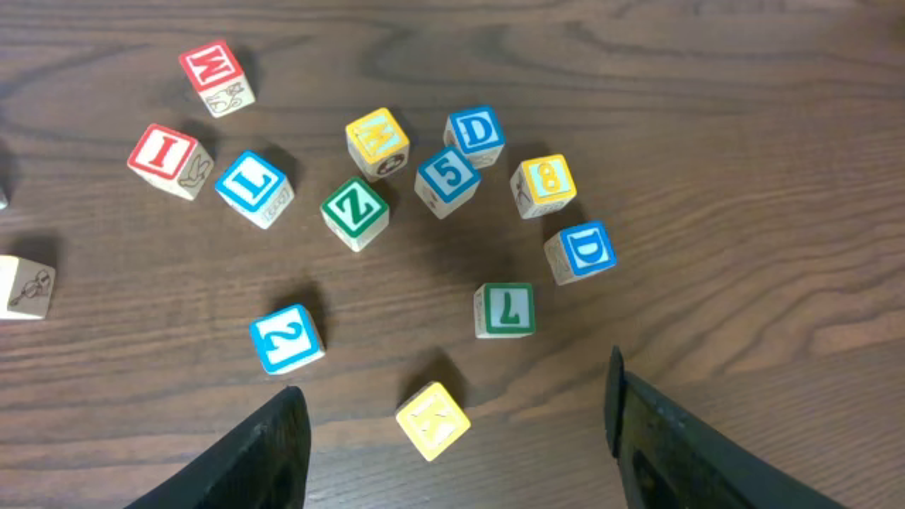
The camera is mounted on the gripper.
In this image, the depth of the yellow cube turned cornerwise is roughly 24.8 cm.
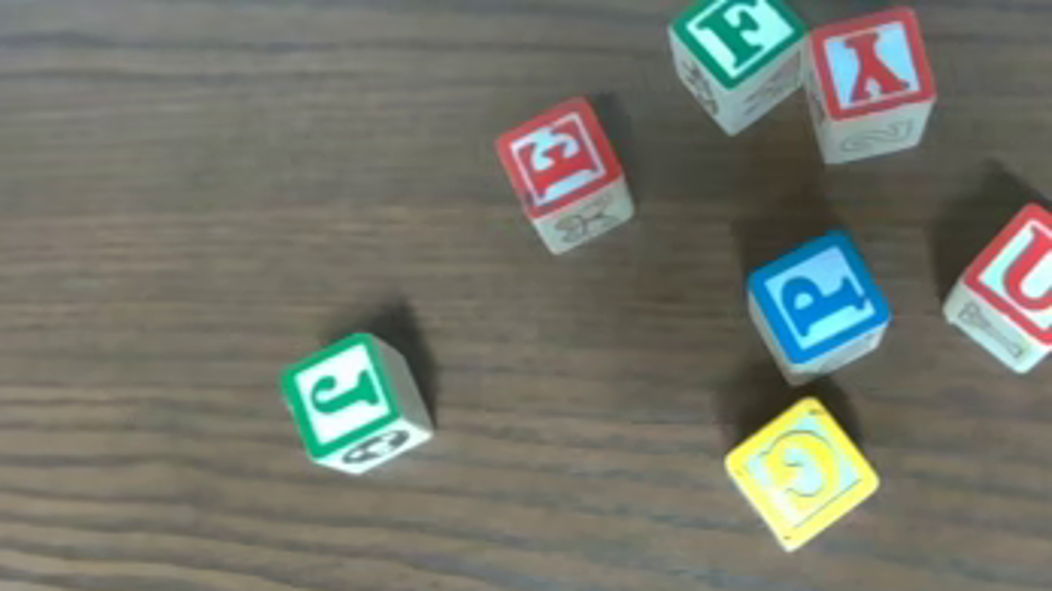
In this image, the depth of the yellow cube is roughly 25.9 cm.
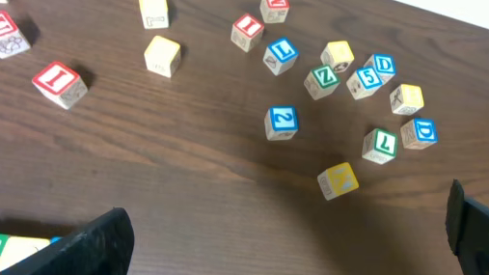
In this image, the depth of the yellow block is roughly 34.1 cm.
